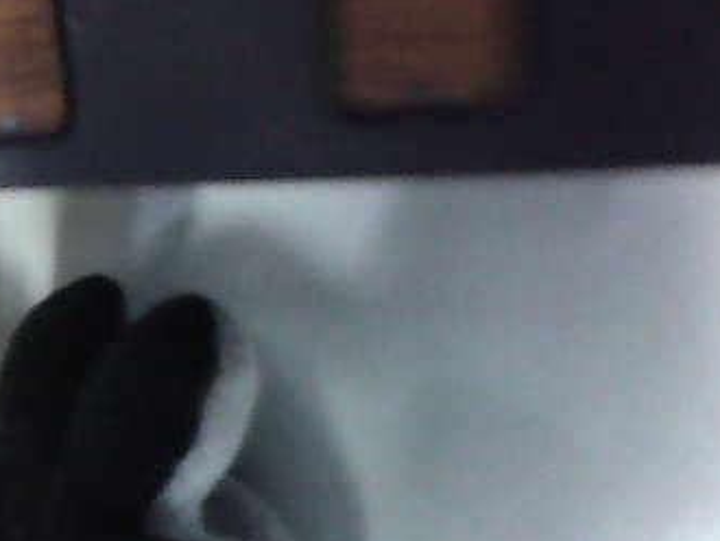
The camera is separated from pixel (x=223, y=398) by 4 inches.
Between pixel (x=660, y=118) and pixel (x=583, y=433), the object deeper in the scene is pixel (x=583, y=433).
Looking through the camera, pixel (x=406, y=245) is about 5 inches away.
From the lens, pixel (x=27, y=203) is about 5 inches away.
Pixel (x=712, y=31) appears at a camera distance of 3 inches.
A straight line from pixel (x=660, y=118) to pixel (x=27, y=203) would be 4 inches long.
By my estimate, pixel (x=533, y=537) is 5 inches from the camera.
